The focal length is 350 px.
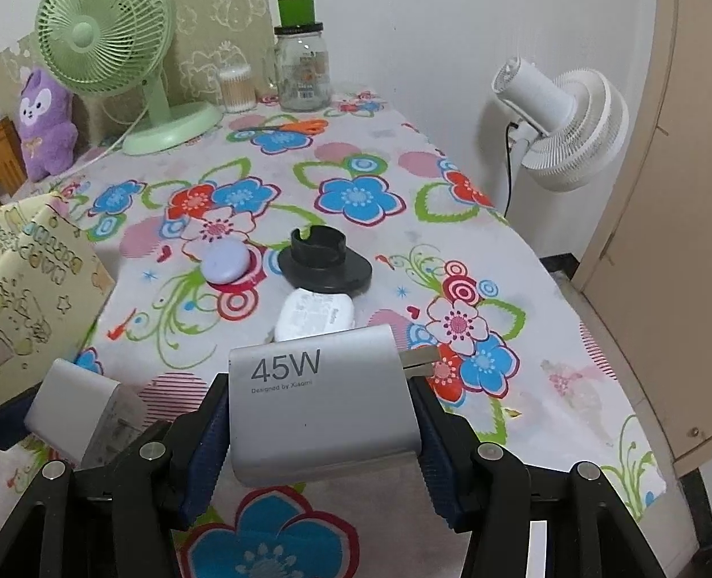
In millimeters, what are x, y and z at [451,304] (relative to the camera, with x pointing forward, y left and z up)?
(227, -63, -10)

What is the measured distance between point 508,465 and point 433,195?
0.933 feet

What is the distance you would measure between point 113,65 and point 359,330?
0.450m

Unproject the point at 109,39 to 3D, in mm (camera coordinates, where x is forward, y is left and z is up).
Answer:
(256, 280, 301)

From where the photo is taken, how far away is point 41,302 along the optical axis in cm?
15.4

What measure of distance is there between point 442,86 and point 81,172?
70.3 cm

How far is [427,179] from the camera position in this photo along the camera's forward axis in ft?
1.112

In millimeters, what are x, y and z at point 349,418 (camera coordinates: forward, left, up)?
(94, 1, -36)

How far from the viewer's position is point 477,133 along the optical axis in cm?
74.2

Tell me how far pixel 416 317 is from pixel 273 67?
0.555m

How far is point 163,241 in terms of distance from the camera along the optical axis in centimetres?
27.5

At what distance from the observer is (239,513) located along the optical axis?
0.138 meters

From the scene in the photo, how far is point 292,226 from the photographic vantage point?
28.4 centimetres

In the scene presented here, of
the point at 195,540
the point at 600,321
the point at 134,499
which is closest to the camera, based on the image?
the point at 134,499

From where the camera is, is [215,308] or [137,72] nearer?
[215,308]

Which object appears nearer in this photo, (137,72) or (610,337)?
(137,72)

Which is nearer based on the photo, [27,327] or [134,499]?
[134,499]

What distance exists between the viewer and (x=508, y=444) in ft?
0.533

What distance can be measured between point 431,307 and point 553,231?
1101mm

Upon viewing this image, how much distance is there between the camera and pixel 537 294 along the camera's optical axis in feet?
0.774

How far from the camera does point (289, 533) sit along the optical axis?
0.133 m

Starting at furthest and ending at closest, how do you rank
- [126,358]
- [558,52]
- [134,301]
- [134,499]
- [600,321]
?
[600,321] → [558,52] → [134,301] → [126,358] → [134,499]

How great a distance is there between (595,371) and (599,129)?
49.9cm
